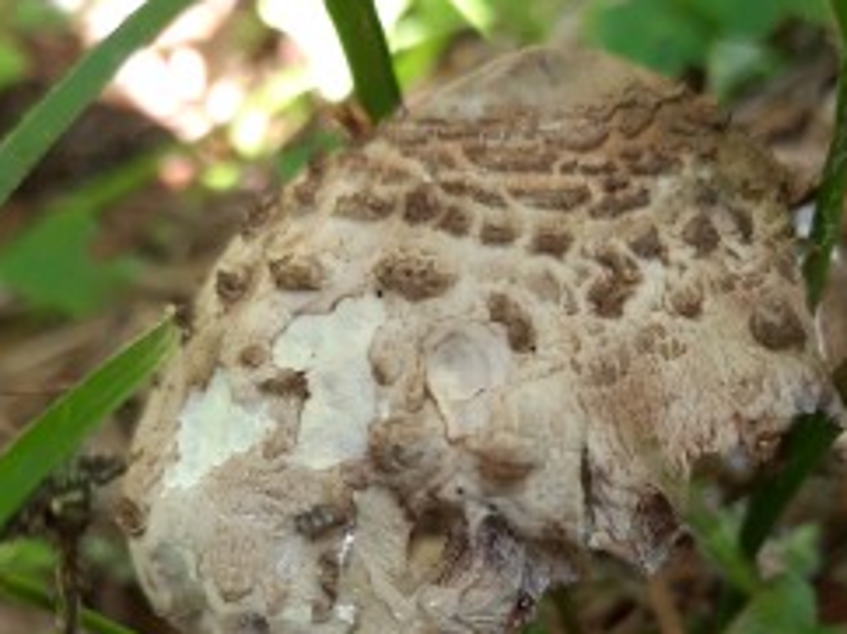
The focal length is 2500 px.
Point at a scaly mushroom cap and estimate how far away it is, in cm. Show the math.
Location: (467, 373)
Edges: (159, 611), (754, 148)
Size in the image = √((754 - 159)² + (611 - 148)²) = 754 px
Physical size ≈ 8.1 cm
Distance from the camera = focal length × physical size / size in the image = 2500 × 8.1 / 754 = 26.9 cm
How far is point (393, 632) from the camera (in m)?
0.262
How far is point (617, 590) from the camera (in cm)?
39.0
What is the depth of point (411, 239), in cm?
27.1
